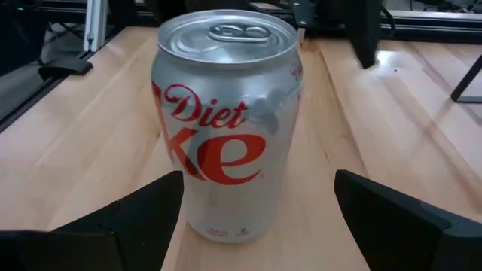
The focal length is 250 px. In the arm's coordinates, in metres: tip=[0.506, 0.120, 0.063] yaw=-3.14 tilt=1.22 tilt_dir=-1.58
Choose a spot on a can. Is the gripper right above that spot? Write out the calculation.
Can: pixel (225, 120)
Spot straight below the gripper: (263, 178)
Offset right in the picture ≈ -0.016 m
Offset up in the picture ≈ 0.001 m
Picture right, in the arm's axes = (cos(yaw), sin(yaw)) = (cos(-3.14), sin(-3.14)) = (-1.000, -0.002)
Picture up, in the arm's axes = (-sin(yaw), cos(yaw)) = (0.002, -1.000)
Move = offset right × picture right + offset up × picture up = -0.016 × (-1.000, -0.002) + 0.001 × (0.002, -1.000) = (0.016, -0.001) m
Target = tip + move = (0.506, 0.120) + (0.016, -0.001) = (0.522, 0.119) m
Length of the move = √(0.016² + (-0.001)²) = 0.016 m
Lined up (within 0.02 m)? 0.016 < 0.02, so yes
